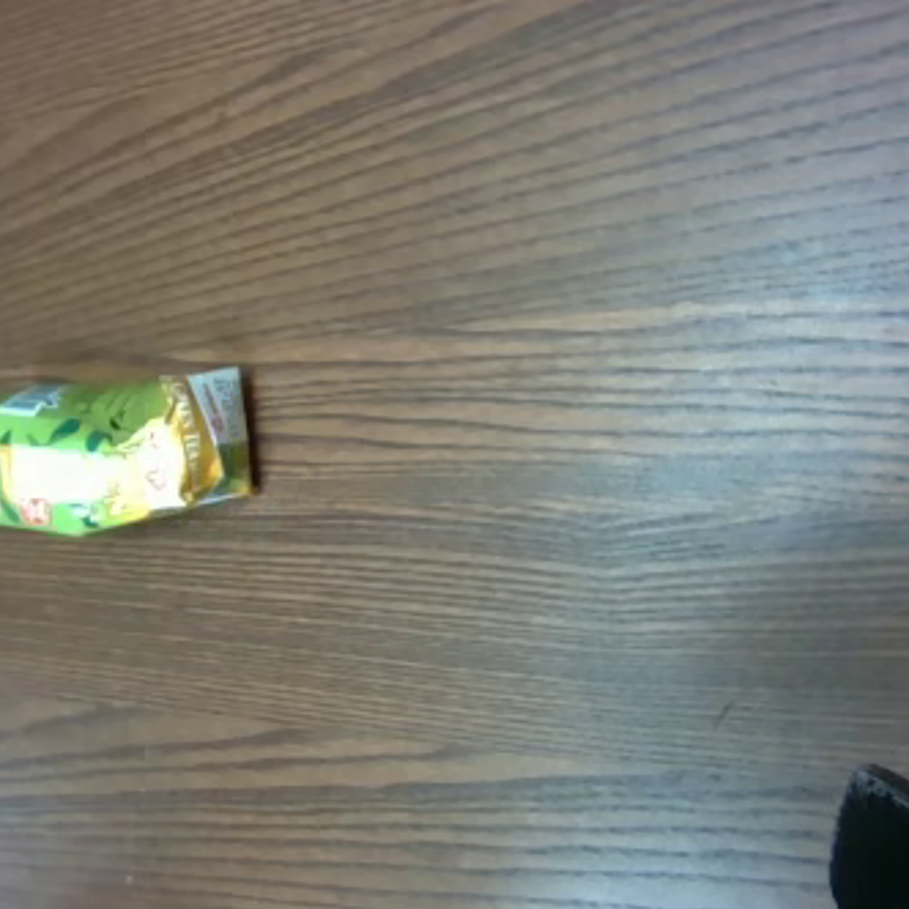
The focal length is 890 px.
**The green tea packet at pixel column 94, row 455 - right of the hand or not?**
No.

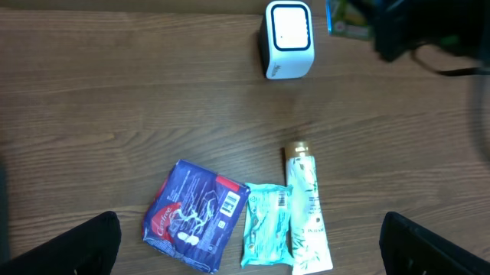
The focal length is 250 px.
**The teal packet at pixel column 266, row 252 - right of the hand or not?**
Yes.

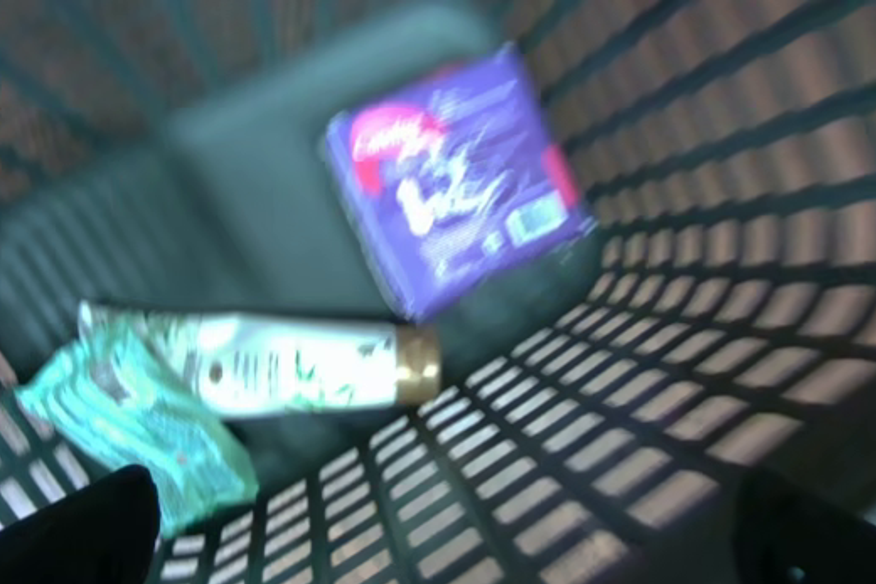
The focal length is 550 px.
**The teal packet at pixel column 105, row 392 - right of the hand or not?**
No.

